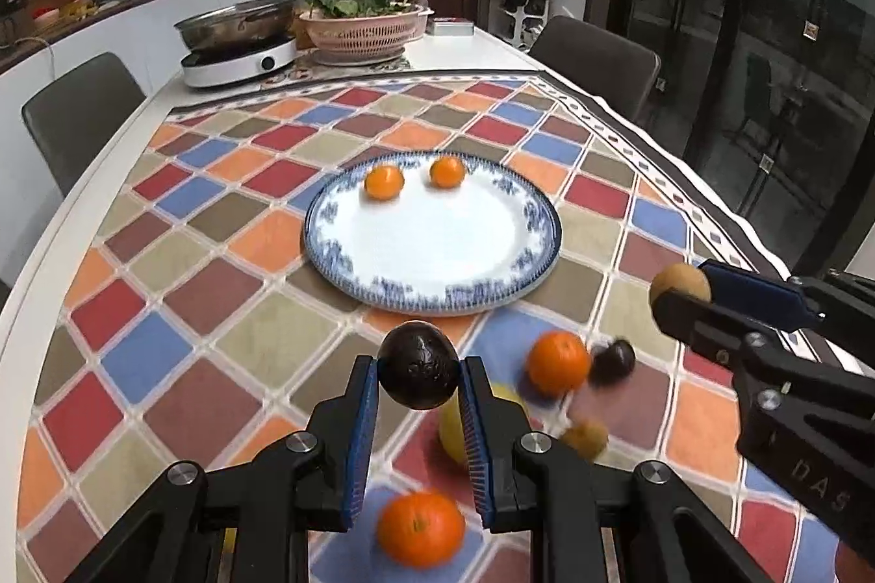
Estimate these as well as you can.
> Relative to the blue-rimmed plate at column 506, row 280, is the pan at column 238, row 25 on the left or the right in the image?
Left.
> the spot where the pan at column 238, row 25 is: what camera-relative move (left/right, up/down, forward/back) gets the dark round fruit at column 418, row 365 there?
Left 12.5 in, up 18.1 in, forward 17.9 in.
> Tell me whether the blue-rimmed plate at column 506, row 280 needs to go down or up in the image to reach the pan at column 238, row 25.
Up.
> Does the dark round fruit at column 418, row 365 measure under 0.4 in across?
No.
> Benchmarked against the blue-rimmed plate at column 506, row 280, is the dark round fruit at column 418, row 365 farther or closer from the viewer's standpoint?
Closer.
